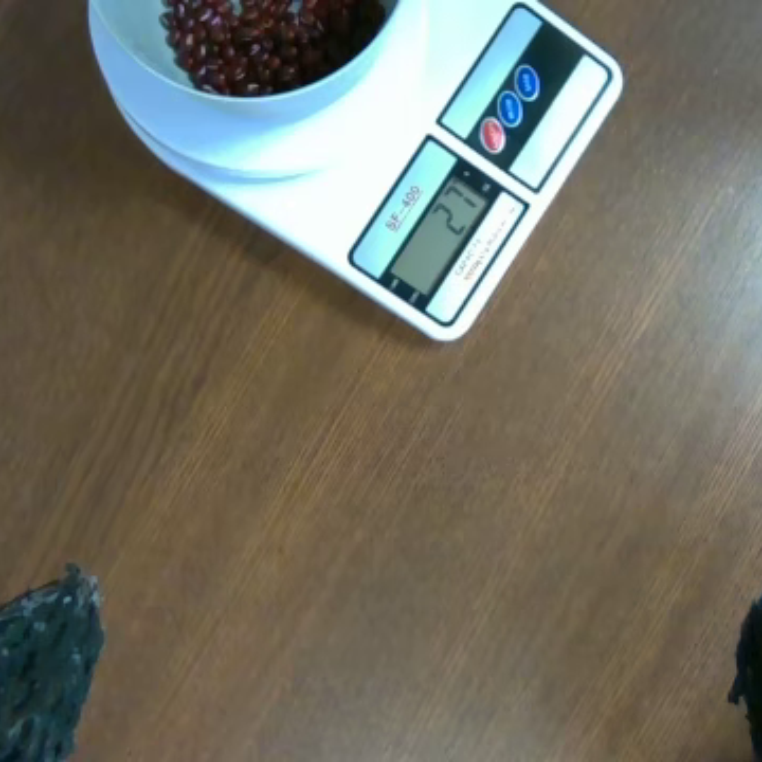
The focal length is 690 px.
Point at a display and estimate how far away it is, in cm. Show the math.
Position in the image: (460, 204)
Edge pixels: (408, 282), (471, 187)
Size in pixels = √((471 − 408)² + (282 − 187)²) = 114 px
True size ≈ 5.2 cm
Depth = focal length × true size ÷ size in pixels = 690 × 5.2 ÷ 114 = 31.5 cm
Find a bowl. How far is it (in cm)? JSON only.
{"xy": [149, 43], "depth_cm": 26.3}
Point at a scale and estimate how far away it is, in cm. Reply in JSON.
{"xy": [403, 180], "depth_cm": 30.4}
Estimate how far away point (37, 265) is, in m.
0.32
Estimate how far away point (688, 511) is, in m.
0.32
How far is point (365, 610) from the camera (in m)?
0.32
